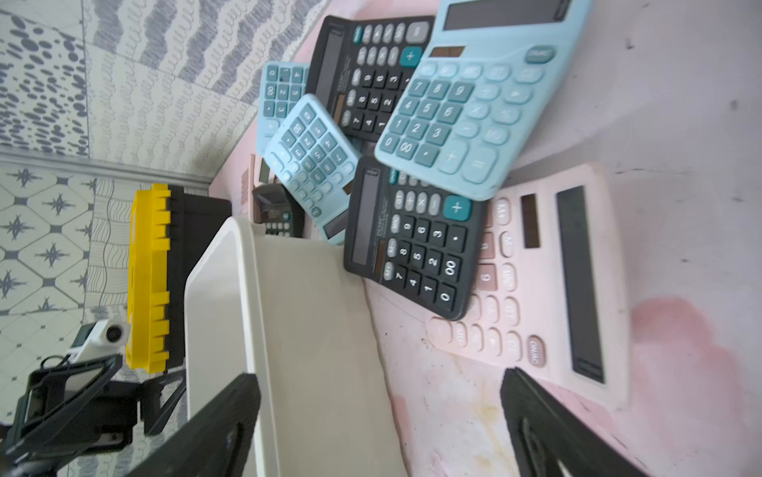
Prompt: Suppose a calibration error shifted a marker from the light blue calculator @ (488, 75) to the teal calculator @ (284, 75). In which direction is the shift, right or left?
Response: left

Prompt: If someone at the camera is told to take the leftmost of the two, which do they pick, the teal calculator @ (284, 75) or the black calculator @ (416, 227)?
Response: the teal calculator

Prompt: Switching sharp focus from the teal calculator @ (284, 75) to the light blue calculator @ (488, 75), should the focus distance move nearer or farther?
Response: nearer

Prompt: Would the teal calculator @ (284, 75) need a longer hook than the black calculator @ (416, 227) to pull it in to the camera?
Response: yes

